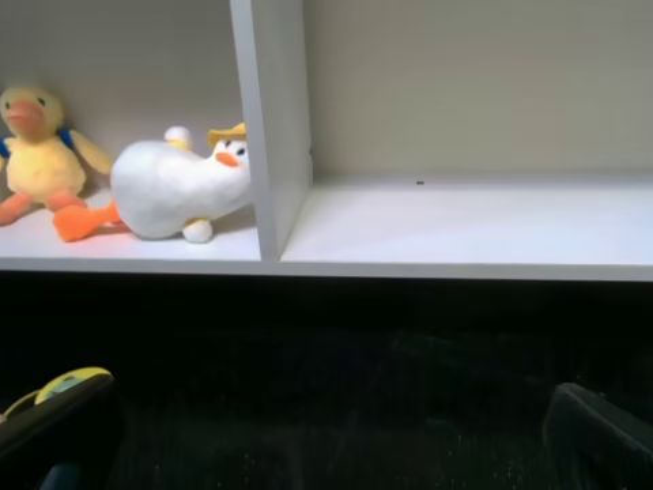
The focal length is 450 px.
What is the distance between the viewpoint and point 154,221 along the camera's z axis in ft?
1.119

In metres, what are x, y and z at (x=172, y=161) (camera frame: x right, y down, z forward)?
(-0.114, -0.062, 0.332)

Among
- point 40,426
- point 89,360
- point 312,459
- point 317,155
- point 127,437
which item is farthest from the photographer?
point 317,155

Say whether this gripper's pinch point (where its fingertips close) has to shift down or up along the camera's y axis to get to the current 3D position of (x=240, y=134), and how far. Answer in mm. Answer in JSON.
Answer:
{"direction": "up", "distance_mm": 115}

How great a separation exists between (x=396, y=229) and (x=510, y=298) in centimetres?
13.4

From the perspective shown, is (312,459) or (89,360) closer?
(312,459)

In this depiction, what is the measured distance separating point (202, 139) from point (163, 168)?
0.124 meters

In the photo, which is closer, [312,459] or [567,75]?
[312,459]

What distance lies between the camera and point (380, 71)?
0.433 m

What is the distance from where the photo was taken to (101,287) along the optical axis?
490 millimetres

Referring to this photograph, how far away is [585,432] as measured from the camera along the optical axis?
8.1cm

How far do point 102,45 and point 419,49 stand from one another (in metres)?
0.296

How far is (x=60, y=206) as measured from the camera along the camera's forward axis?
1.284 ft

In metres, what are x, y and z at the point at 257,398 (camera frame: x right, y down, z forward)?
(-0.051, 0.114, 0.332)

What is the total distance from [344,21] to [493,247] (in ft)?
0.829

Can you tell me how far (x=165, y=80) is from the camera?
0.425 m

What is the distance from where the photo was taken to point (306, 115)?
436 mm

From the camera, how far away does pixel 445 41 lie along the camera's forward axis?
413 mm

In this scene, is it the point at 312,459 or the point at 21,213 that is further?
the point at 21,213

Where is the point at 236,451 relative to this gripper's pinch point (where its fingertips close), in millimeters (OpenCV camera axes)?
(-61, 104, 192)

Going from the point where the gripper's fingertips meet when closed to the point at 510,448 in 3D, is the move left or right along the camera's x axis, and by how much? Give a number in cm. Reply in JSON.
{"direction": "right", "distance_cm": 11.6}

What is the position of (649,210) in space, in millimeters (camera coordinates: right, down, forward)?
(276, -30, 372)

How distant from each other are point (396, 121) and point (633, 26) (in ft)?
0.727

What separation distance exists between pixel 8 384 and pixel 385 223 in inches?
13.28

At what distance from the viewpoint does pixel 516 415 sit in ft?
0.986

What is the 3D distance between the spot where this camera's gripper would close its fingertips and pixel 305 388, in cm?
25.0

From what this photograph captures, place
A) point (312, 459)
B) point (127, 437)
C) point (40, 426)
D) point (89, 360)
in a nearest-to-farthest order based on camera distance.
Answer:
point (40, 426), point (312, 459), point (127, 437), point (89, 360)
